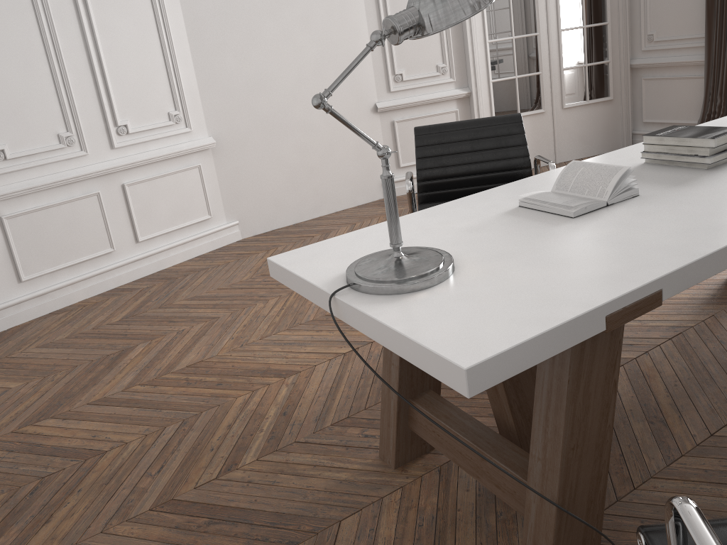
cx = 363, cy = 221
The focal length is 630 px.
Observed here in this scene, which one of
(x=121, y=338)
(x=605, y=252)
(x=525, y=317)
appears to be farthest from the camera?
(x=121, y=338)

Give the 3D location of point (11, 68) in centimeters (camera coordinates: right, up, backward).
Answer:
(-202, 88, -361)

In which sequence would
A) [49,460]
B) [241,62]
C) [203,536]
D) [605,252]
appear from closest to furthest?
[605,252] < [203,536] < [49,460] < [241,62]

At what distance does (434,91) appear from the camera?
5372 millimetres

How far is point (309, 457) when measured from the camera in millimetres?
2119

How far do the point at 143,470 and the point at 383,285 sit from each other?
1.32 metres

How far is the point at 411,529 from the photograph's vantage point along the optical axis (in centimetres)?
174

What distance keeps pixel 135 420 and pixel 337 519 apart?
1083 mm

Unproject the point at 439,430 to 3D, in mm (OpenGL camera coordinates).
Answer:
(225, -615, -1847)

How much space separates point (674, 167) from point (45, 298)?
3.51 meters

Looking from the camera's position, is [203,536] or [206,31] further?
[206,31]

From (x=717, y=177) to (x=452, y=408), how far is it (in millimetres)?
1096

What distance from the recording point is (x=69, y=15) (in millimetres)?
3816

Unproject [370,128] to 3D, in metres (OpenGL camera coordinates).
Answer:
(0.06, 0.78, -5.27)

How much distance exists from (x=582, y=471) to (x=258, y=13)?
13.2 ft

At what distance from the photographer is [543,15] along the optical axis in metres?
5.41

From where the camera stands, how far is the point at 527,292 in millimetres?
1343

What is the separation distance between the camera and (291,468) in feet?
6.83

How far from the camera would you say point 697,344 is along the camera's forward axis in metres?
2.45

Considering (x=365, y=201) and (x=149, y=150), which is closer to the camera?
(x=149, y=150)

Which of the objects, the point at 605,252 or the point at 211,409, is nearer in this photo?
the point at 605,252

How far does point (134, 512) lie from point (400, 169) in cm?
387

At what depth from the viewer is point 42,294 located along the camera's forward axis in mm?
3818
